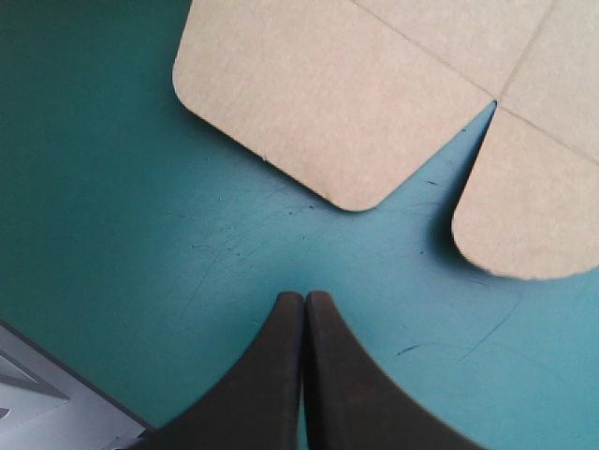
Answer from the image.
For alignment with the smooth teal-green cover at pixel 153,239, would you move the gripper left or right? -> left
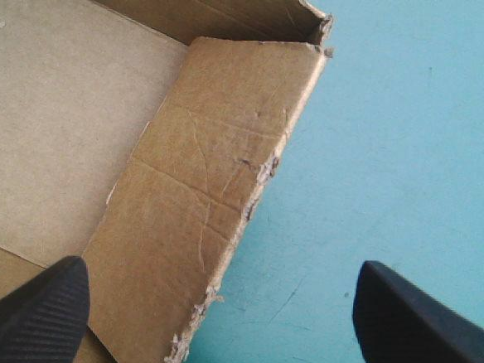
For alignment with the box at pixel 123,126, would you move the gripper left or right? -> left
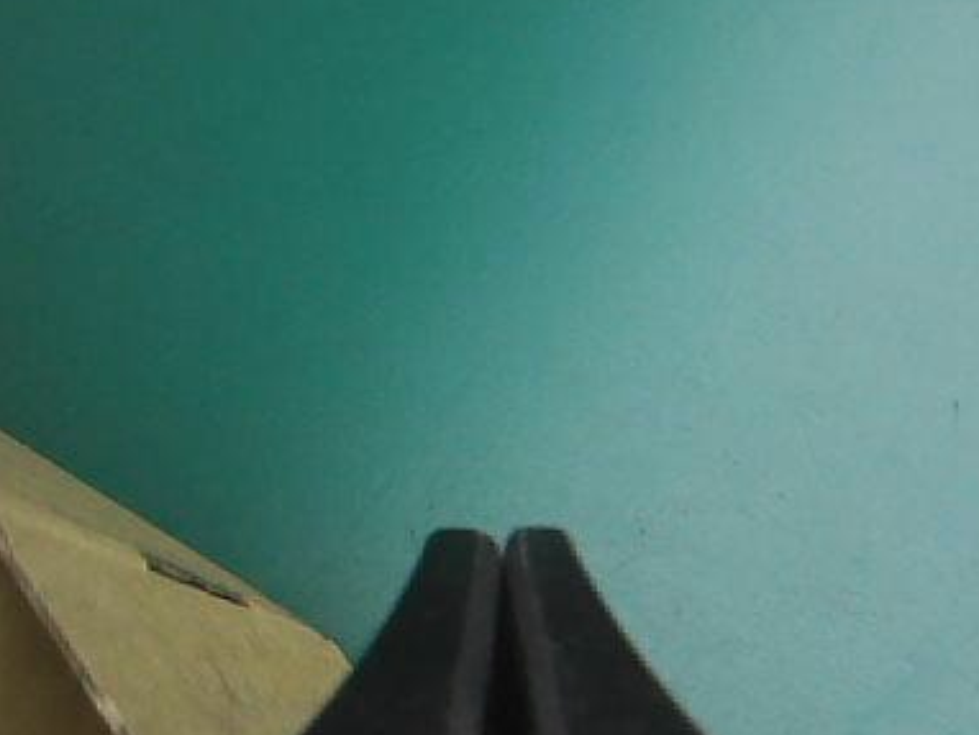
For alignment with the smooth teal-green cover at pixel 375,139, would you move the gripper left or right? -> left
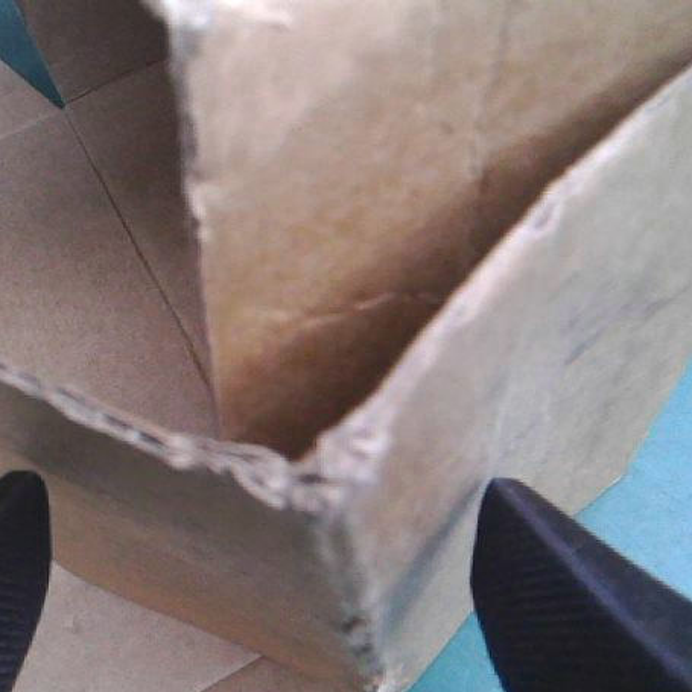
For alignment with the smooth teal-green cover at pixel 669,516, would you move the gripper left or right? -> right
